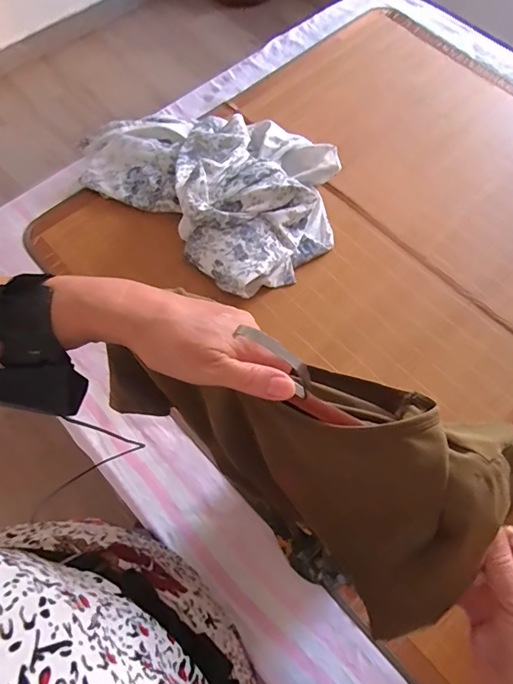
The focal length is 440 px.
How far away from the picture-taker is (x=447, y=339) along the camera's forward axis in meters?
1.078

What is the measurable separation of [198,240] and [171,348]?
0.847 meters

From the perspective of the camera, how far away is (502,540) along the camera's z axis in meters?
0.316

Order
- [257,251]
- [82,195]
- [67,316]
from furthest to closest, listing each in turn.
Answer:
[82,195] → [257,251] → [67,316]

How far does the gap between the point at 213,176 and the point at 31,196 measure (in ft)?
1.690

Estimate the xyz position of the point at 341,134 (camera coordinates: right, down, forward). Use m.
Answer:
(0.262, -0.637, 1.364)

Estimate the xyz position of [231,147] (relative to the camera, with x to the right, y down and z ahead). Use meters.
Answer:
(-0.067, -0.526, 1.200)

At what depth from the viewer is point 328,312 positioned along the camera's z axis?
1.096 meters

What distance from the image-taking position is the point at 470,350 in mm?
1069

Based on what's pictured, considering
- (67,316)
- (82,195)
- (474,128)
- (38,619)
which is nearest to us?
(38,619)

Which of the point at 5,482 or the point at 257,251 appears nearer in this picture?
the point at 257,251

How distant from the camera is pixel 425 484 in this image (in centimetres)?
30.1

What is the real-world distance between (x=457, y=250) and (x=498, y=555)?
1.028 meters

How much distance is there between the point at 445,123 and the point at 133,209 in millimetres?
973

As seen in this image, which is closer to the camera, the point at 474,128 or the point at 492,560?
the point at 492,560

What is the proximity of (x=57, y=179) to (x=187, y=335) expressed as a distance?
46.23 inches

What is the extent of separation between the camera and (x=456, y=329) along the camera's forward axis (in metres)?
1.085

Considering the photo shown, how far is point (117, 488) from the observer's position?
2.957 ft

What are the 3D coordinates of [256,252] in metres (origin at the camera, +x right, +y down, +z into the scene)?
(-0.001, -0.212, 1.047)

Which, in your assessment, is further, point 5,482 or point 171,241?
point 5,482

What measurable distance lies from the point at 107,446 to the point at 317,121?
1113 millimetres

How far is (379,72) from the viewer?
1429 millimetres

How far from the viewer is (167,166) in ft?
3.946
